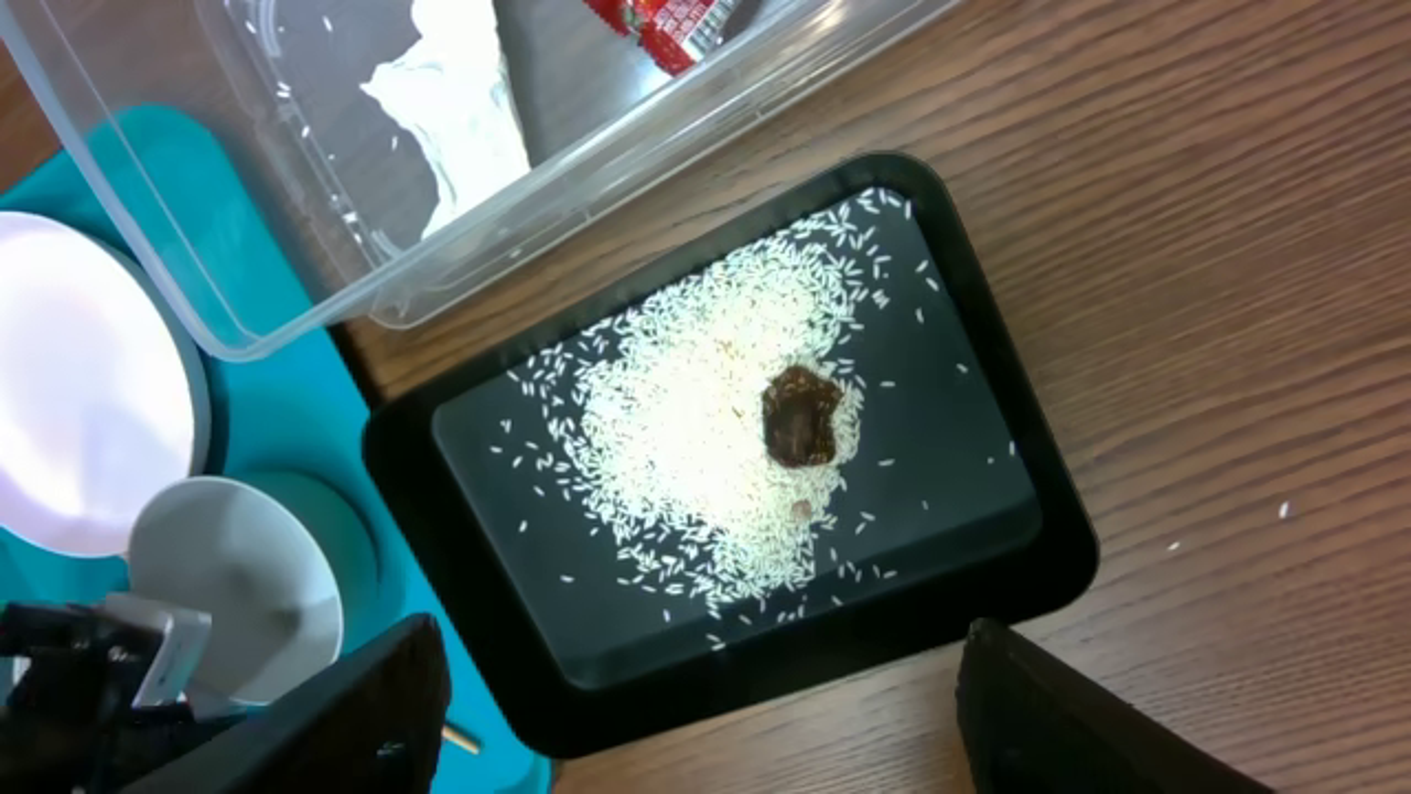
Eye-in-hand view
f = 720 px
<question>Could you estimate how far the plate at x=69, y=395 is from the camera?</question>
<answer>0.40m</answer>
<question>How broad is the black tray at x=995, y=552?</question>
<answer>0.20m</answer>
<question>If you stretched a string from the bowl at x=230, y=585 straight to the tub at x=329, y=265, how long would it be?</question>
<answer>0.19m</answer>
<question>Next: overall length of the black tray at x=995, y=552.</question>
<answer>0.28m</answer>
